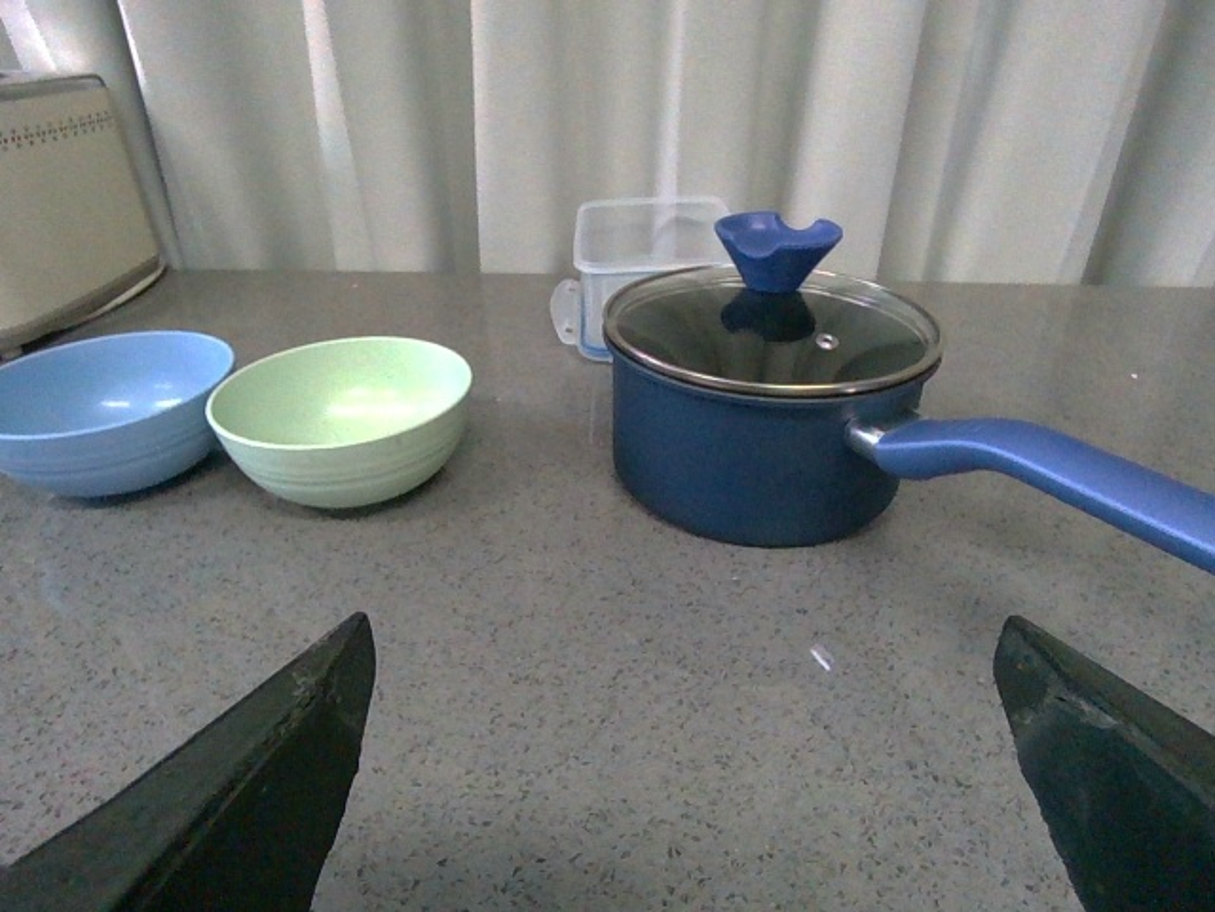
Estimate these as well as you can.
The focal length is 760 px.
(1) Estimate the width of the green bowl near (x=344, y=422): is it below 20 cm?
Solution: Yes
(2) Taking the long handle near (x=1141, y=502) as the reference, is the green bowl near (x=344, y=422) closer or farther from the camera's point of view?
Solution: Farther
(3) Versus the long handle, is the green bowl near (x=344, y=422) further right or further left in the image?
Solution: Left
(4) which direction does the blue bowl near (x=86, y=445) need to be dragged to reach the green bowl near (x=344, y=422), right or left?
Solution: Right
(5) The blue bowl near (x=86, y=445) is fixed in place. Closer to the camera or farther from it: which way does the long handle have to go to reach it?
Solution: Farther
